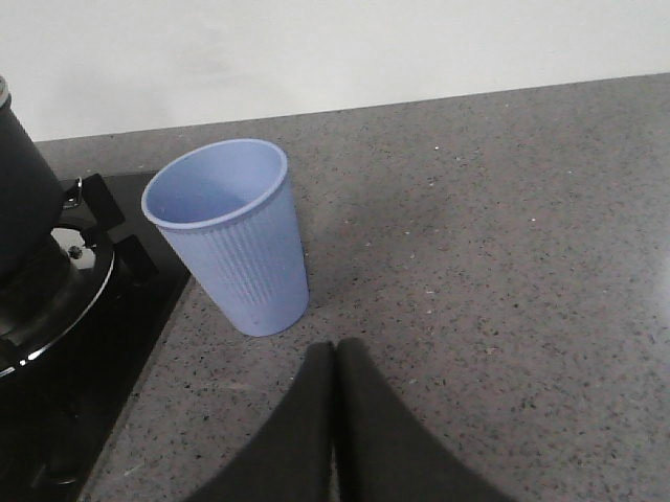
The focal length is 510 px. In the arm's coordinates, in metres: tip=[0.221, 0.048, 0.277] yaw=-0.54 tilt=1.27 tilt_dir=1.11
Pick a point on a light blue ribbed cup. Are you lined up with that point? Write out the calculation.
Light blue ribbed cup: pixel (220, 203)
Where the gripper would land, going straight down: below the image
Offset right in the image ≈ -0.093 m
Offset up in the image ≈ 0.201 m
Image right, in the arm's axes = (cos(yaw), sin(yaw)) = (cos(-0.54), sin(-0.54)) = (0.858, -0.514)
Image up, in the arm's axes = (-sin(yaw), cos(yaw)) = (0.514, 0.858)
Move = offset right · image right + offset up · image up = -0.093 · (0.858, -0.514) + 0.201 · (0.514, 0.858) = (0.024, 0.220) m
New position = tip + move = (0.221, 0.048) + (0.024, 0.220) = (0.245, 0.268) m
Length of the move = √(0.024² + 0.220²) = 0.221 m
Lined up (within 0.02 m)? 0.221 ≥ 0.02, so no
